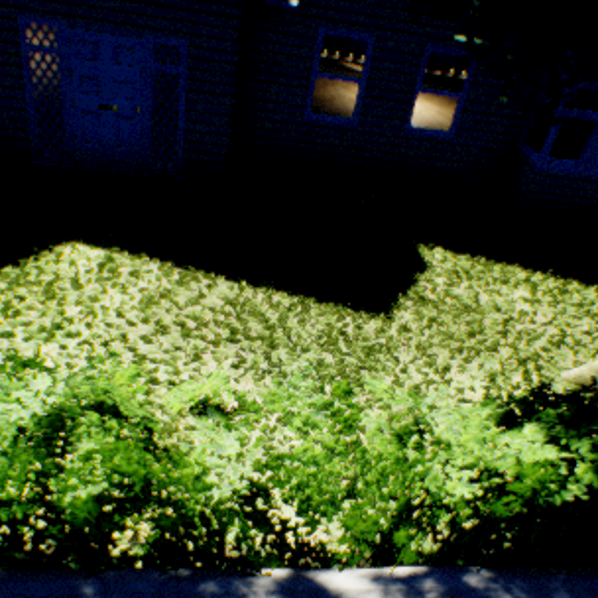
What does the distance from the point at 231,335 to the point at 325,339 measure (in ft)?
3.99

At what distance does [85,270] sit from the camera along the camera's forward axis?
8.55 meters

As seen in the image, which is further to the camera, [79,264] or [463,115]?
[463,115]

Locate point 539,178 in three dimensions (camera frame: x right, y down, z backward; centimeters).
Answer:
(467, -225, -1253)

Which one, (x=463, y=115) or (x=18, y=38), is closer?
(x=18, y=38)

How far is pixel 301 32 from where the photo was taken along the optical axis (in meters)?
11.8

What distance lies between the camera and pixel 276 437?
21.5ft

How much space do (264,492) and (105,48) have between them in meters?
8.74

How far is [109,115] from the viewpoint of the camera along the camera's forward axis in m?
11.1

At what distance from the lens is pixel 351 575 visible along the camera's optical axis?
433 centimetres

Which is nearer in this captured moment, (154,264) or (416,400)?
(416,400)

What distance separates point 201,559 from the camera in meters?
4.17

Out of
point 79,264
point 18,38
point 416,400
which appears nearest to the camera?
point 416,400

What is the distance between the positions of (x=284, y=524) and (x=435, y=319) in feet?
18.0

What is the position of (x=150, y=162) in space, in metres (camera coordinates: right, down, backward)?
(-2.62, -2.33, -11.57)

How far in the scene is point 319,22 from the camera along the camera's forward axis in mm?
11733

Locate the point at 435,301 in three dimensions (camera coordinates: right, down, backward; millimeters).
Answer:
(2003, 98, -9238)

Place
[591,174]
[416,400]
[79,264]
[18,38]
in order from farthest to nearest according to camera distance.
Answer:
[591,174]
[18,38]
[79,264]
[416,400]

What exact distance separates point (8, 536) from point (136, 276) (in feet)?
16.5

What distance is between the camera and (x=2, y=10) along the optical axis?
1008 centimetres

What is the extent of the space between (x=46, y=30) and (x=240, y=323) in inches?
566

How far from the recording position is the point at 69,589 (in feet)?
12.8

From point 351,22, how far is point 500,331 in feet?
20.7
